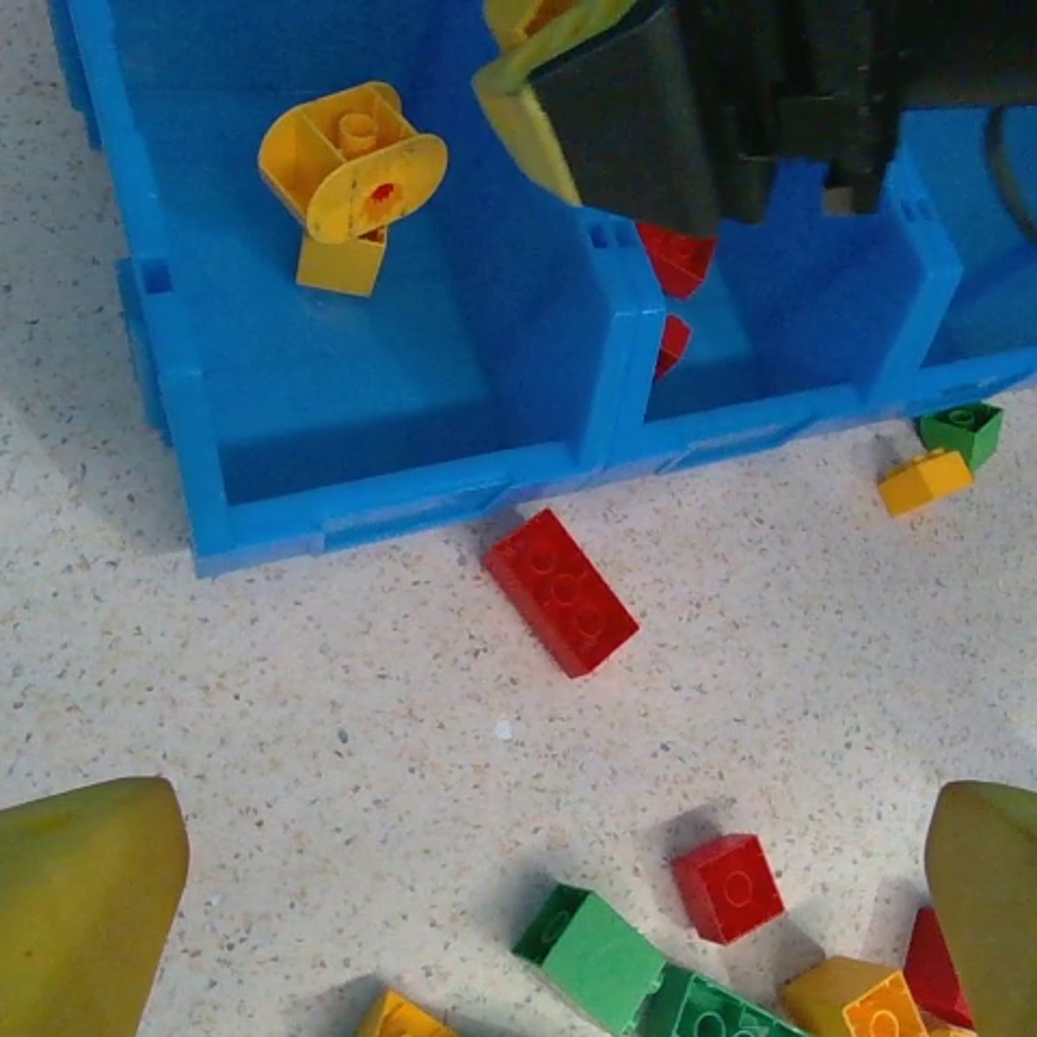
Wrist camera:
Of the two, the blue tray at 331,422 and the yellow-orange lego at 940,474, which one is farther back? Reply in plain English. That would be the yellow-orange lego.
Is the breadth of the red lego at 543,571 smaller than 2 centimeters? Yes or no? No
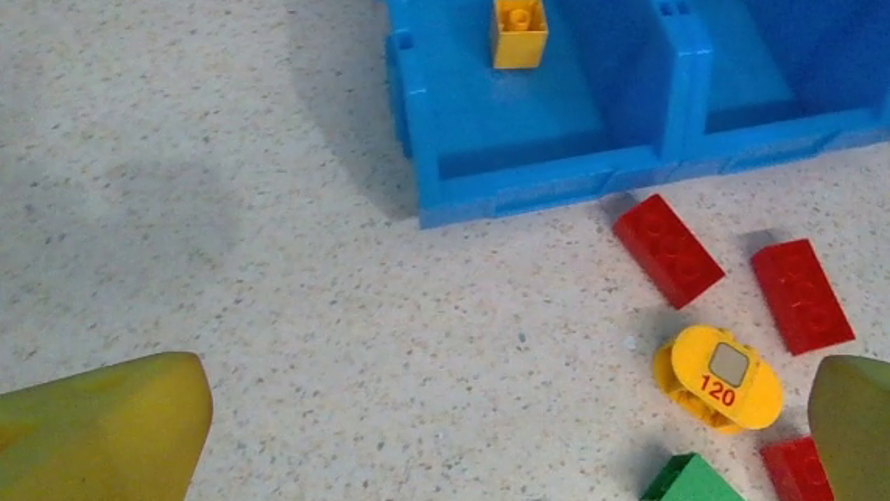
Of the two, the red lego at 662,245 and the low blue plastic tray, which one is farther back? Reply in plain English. That would be the low blue plastic tray.
